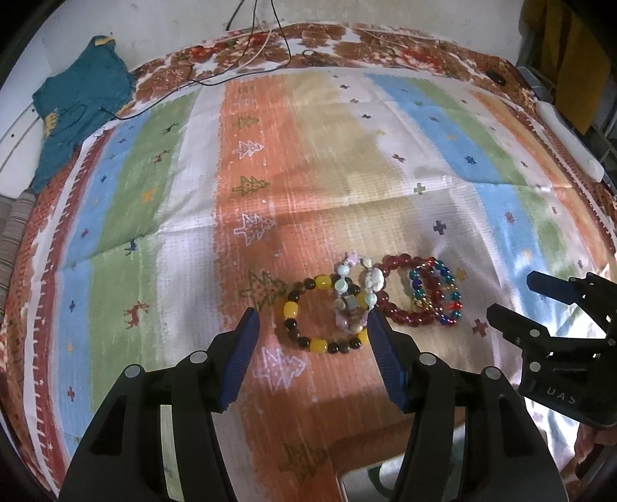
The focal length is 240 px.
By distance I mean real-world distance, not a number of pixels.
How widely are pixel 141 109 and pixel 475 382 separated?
2.326 feet

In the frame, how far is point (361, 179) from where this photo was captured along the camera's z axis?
25.9 centimetres

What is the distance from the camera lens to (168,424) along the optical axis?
0.440 feet

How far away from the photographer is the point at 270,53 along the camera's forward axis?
46.8 cm

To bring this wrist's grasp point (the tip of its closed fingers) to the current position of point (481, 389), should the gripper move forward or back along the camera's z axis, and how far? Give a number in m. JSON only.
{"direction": "back", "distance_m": 0.075}

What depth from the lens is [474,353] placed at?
170mm

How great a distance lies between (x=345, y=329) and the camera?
18.6 cm

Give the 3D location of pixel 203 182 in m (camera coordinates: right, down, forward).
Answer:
(-0.134, -0.089, 0.259)

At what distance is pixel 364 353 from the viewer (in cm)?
17.9

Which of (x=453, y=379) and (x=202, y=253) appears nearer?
(x=453, y=379)

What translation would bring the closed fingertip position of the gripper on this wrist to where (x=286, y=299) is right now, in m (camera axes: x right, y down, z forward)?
(-0.022, 0.003, 0.067)

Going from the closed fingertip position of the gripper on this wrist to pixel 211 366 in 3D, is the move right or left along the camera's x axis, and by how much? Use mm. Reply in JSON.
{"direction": "left", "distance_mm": 36}

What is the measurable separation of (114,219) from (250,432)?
30.1cm

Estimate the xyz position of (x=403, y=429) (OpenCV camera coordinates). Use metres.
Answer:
(0.075, 0.144, 0.146)

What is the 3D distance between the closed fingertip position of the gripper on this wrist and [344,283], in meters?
0.072

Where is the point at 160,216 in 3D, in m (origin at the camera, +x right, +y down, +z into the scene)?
(-0.178, -0.044, 0.233)

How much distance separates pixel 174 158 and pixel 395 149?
1.034ft

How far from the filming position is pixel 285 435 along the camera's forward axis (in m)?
0.142

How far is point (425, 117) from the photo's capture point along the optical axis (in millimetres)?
345

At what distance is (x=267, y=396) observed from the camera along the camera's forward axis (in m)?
0.157

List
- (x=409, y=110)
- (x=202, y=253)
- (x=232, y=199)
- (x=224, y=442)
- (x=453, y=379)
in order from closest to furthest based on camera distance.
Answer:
(x=453, y=379), (x=224, y=442), (x=202, y=253), (x=232, y=199), (x=409, y=110)

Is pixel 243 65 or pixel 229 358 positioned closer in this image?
pixel 229 358

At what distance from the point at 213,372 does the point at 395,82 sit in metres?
0.608

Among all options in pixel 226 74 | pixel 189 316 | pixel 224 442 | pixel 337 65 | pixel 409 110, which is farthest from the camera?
pixel 337 65

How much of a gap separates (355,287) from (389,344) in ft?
0.380

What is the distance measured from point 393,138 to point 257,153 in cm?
19.4
